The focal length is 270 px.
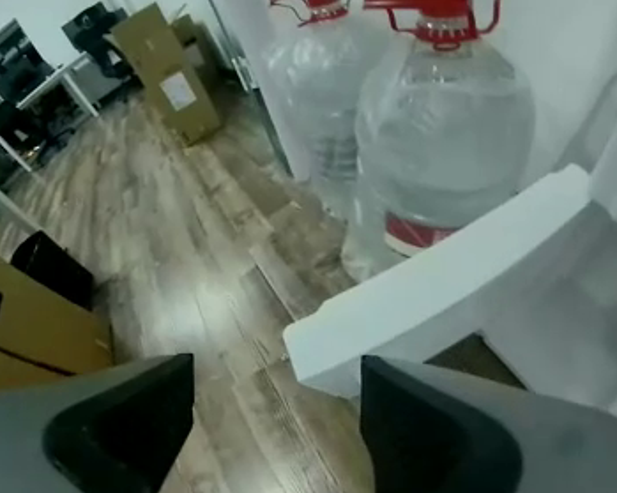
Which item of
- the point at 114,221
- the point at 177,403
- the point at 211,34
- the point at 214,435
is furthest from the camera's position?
the point at 211,34

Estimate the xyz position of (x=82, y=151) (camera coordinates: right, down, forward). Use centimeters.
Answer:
(-214.8, -89.7, 191.5)

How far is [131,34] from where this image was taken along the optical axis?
74.7 centimetres

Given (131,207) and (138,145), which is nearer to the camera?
(131,207)

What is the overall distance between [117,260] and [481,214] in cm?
111.8

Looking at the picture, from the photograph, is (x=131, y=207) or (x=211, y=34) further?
(x=211, y=34)

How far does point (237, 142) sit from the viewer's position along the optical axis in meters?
1.110

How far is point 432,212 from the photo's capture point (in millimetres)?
346

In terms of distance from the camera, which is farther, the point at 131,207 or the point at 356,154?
the point at 131,207

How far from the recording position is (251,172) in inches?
37.53

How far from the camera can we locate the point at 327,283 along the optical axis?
24.99 inches

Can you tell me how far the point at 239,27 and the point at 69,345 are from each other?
2.857 feet

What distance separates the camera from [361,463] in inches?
16.33

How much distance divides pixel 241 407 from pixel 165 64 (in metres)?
1.297

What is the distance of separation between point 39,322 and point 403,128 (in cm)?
82.9

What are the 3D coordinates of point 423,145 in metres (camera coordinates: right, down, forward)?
(0.132, -0.112, 0.280)

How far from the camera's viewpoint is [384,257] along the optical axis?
50.9 centimetres

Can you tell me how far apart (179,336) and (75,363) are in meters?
0.281

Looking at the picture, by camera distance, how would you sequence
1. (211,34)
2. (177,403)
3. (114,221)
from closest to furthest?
(177,403), (114,221), (211,34)

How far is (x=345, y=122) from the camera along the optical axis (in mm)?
483

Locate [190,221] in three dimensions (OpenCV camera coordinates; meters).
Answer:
(-0.423, -0.086, 0.887)

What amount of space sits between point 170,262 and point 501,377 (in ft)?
3.022

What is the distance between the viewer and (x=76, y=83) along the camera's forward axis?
228.2 cm
